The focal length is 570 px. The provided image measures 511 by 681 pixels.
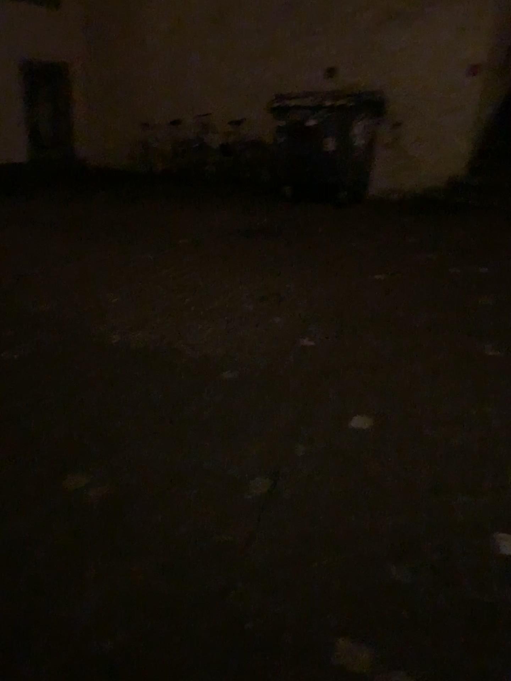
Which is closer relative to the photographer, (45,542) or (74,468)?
(45,542)

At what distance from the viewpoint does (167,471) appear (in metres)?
2.17

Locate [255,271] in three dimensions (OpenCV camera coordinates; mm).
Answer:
(9, -536, 4910)

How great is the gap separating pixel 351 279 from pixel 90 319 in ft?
7.10

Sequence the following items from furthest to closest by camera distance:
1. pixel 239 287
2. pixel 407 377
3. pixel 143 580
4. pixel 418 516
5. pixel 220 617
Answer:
pixel 239 287 > pixel 407 377 > pixel 418 516 > pixel 143 580 > pixel 220 617

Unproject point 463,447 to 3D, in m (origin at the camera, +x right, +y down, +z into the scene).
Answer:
(0.89, 0.48, 2.40)

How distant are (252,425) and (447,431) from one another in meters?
0.87

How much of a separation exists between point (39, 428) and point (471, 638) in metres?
1.81

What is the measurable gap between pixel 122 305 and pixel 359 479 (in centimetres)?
240

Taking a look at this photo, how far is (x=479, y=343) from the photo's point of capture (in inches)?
141

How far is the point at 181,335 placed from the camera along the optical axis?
355 cm

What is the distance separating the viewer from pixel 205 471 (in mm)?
2176

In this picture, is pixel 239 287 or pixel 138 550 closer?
pixel 138 550

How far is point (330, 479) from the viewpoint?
215 cm

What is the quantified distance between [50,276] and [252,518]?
10.8 ft

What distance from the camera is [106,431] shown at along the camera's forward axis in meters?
2.43

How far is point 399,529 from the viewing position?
6.26 ft

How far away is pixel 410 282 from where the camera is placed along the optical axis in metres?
4.66

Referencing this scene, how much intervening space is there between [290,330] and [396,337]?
2.25 ft

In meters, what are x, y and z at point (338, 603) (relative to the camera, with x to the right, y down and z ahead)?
(0.24, 0.78, 1.62)

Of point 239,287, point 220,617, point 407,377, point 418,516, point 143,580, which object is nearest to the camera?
point 220,617

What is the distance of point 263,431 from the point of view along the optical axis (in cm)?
247

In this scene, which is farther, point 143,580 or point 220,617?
point 143,580
